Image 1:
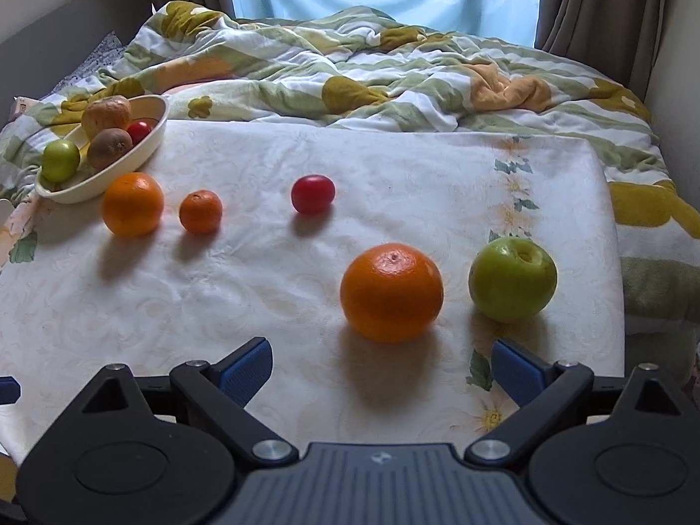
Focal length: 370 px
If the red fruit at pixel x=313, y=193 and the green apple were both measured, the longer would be the green apple.
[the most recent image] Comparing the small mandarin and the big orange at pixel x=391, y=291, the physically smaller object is the small mandarin.
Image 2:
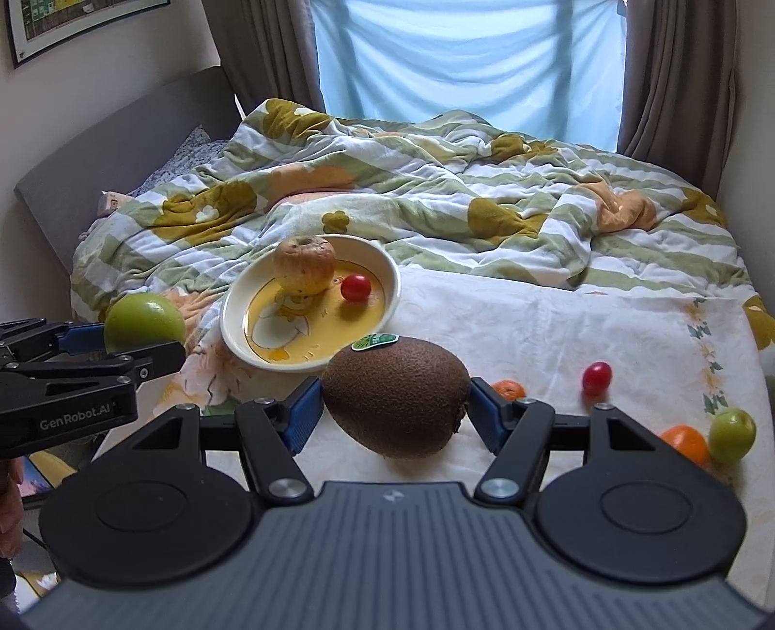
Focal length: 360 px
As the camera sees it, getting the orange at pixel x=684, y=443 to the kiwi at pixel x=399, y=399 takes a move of 22 cm to the left, 8 cm up and 8 cm back.
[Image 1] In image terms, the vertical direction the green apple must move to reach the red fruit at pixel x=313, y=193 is up.
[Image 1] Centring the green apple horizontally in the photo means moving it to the left.
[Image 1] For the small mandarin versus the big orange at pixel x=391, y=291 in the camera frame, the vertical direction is up.
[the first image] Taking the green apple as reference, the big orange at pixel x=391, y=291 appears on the left side in the photo.
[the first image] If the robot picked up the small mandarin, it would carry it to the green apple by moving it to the right in the frame.
